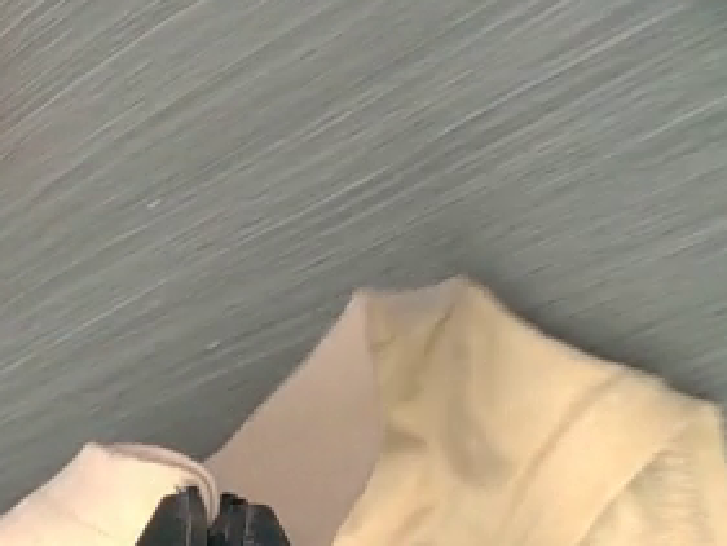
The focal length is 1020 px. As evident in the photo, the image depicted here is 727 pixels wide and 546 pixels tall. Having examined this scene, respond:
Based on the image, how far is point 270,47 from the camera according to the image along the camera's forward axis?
39.2cm

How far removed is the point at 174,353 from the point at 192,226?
51mm

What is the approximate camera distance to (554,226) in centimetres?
34.1

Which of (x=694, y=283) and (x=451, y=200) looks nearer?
(x=694, y=283)

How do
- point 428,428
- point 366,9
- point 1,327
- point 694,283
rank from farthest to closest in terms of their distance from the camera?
point 1,327 → point 366,9 → point 428,428 → point 694,283

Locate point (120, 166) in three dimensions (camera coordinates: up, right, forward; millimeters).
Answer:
(43, -101, 417)

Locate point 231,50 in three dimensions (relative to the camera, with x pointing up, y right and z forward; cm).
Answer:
(8.5, -5.2, 39.9)

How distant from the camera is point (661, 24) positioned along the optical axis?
1.095ft

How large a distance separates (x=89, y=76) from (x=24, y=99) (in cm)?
3.7

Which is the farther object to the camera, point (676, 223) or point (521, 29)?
point (521, 29)

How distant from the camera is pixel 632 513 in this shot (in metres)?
0.319

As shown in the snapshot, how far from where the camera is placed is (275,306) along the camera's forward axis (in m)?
0.381

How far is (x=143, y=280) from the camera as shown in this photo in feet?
1.337

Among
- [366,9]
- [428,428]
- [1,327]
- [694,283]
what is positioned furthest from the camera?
[1,327]

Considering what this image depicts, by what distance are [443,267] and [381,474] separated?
0.242 ft

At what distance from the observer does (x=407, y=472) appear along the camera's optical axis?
34.5 cm

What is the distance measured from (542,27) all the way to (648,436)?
0.446ft

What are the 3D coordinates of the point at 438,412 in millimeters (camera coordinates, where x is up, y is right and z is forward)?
(-48, 25, 345)

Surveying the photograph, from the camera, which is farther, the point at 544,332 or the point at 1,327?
the point at 1,327

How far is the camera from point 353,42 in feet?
1.238

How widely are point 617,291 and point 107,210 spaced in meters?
0.207

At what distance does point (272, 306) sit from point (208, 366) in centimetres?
3.7

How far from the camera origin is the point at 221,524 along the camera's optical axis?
0.400ft
